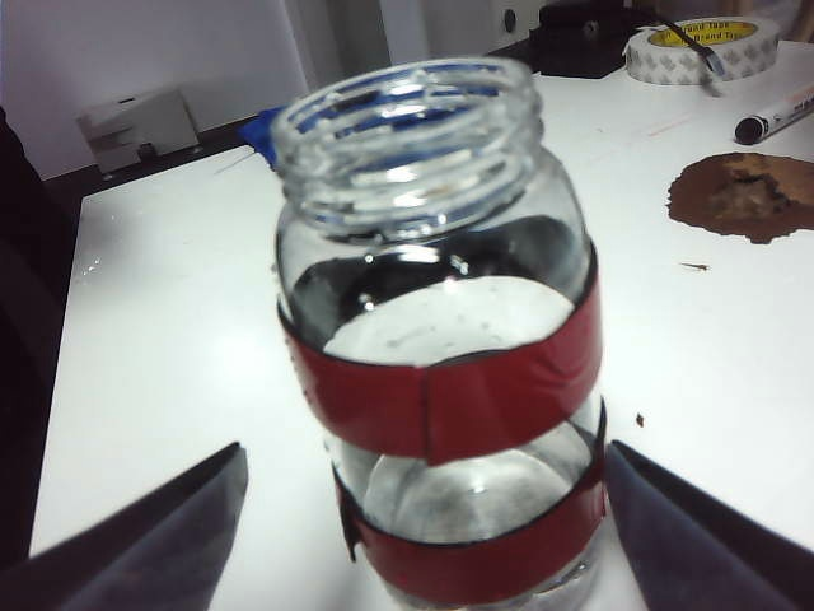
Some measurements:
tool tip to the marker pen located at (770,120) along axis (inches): 11.8
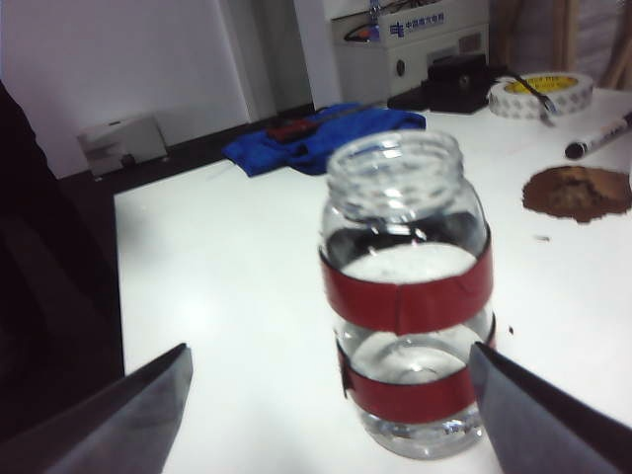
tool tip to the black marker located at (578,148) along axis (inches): 13.2
